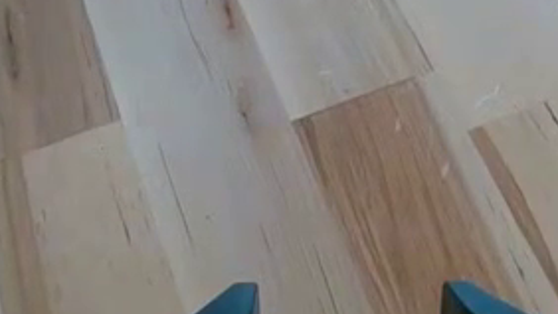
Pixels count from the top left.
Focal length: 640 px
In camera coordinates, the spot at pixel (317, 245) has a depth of 16.5 cm.
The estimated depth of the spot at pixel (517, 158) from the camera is 17.3 cm.
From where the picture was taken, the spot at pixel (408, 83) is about 18.4 cm away.
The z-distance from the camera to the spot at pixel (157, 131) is 18.2 cm.
